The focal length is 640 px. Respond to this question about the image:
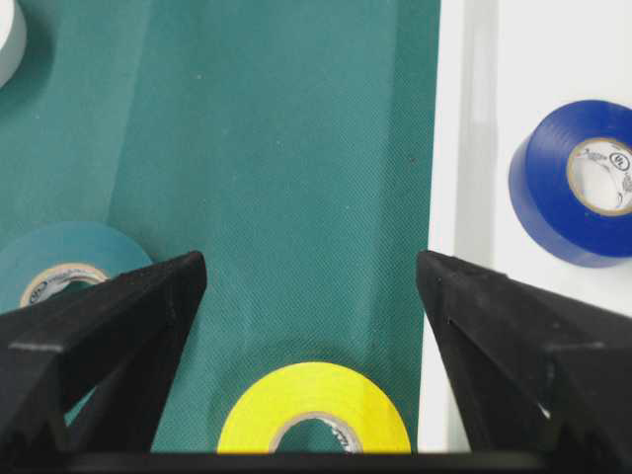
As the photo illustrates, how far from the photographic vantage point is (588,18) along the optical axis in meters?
0.328

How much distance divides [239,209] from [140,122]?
6.0 centimetres

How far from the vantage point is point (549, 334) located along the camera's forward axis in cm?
9.3

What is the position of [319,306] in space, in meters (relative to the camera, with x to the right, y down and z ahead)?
(0.003, 0.025, 0.273)

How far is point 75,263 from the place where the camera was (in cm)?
25.0

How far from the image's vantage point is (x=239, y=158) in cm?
28.7

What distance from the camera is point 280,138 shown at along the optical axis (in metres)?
0.292

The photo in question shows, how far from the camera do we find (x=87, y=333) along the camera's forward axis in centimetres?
9.5

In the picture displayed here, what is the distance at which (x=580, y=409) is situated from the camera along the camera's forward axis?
78 millimetres

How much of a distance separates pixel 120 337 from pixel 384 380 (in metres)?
0.177

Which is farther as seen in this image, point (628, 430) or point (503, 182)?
point (503, 182)

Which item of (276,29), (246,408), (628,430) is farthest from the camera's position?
(276,29)

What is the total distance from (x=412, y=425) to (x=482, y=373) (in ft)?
0.476

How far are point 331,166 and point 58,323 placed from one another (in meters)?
0.203

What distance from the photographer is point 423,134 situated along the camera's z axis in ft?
0.984

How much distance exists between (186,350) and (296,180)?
0.088 m

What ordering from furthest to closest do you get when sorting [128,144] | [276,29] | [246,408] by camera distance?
[276,29] > [128,144] > [246,408]

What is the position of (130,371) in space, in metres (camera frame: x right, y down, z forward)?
(-0.036, 0.025, 0.127)

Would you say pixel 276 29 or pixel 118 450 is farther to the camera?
pixel 276 29

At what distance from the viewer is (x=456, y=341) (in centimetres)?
13.2

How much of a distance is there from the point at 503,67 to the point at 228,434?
0.215 m

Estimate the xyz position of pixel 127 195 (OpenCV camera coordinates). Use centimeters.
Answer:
(-7.9, -2.2, 27.7)

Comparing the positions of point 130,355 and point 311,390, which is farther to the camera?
point 311,390
